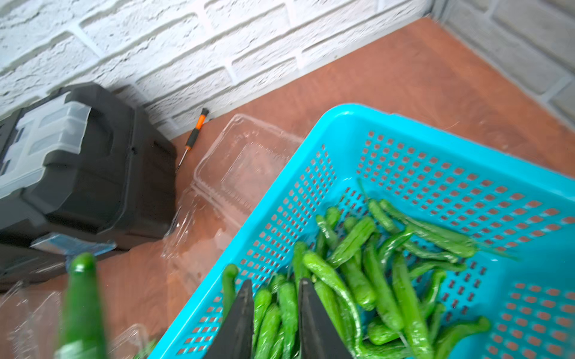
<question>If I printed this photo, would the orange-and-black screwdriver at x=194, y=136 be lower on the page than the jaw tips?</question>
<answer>no</answer>
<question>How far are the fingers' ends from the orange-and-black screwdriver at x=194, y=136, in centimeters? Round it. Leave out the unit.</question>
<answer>39</answer>
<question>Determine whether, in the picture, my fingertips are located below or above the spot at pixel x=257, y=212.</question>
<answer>below</answer>
